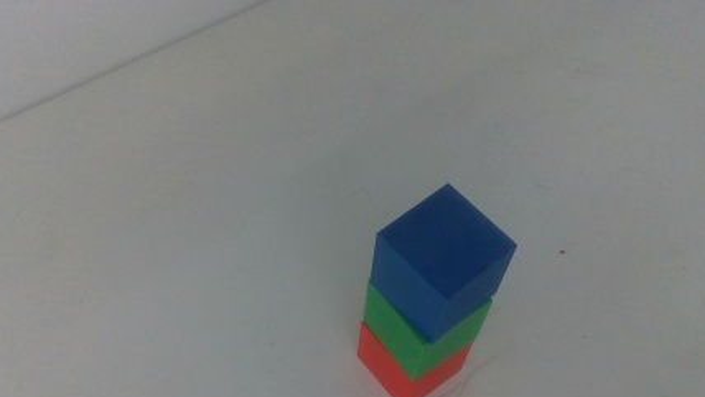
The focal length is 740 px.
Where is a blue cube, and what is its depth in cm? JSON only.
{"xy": [445, 249], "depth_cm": 34.9}
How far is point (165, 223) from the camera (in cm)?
54.8
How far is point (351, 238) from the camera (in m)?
0.546
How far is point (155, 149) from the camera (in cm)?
58.2
